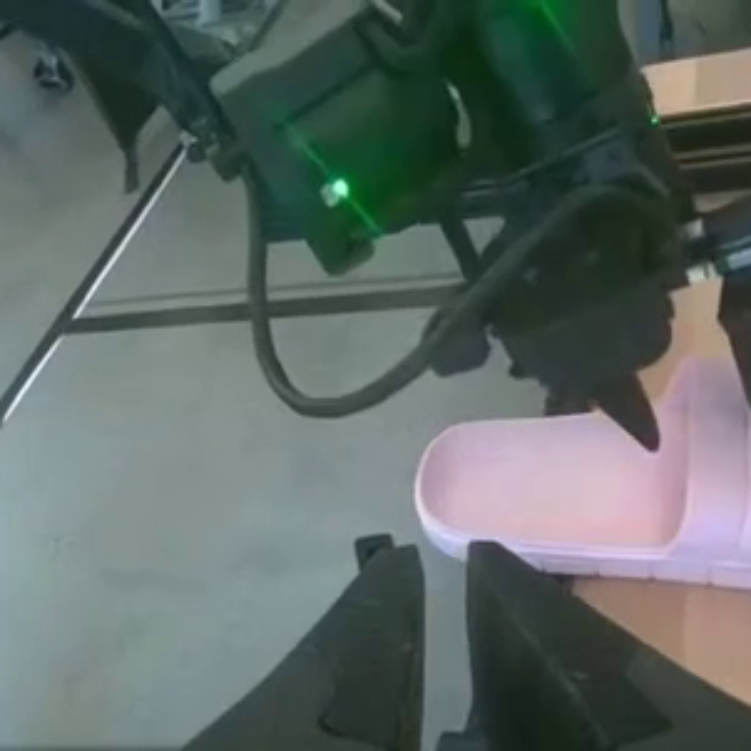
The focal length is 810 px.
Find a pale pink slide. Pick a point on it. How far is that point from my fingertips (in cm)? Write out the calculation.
Where the fingertips would meet: at (455, 580), depth ~ 10.9 cm
Pale pink slide: at (717, 498), depth ~ 33.6 cm
Ahead = object depth - fingertip depth = 33.6 - 10.9 = 22.7 cm
Right of the fingertips ~ 13.2 cm
Down from the fingertips ~ 0.4 cm
Straight-line distance = sqrt(ahead**2 + right**2 + down**2) = sqrt(22.7**2 + 13.2**2 + 0.4**2) = 26.3 cm
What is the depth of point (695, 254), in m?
0.292
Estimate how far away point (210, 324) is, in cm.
224.8
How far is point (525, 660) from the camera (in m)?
0.076
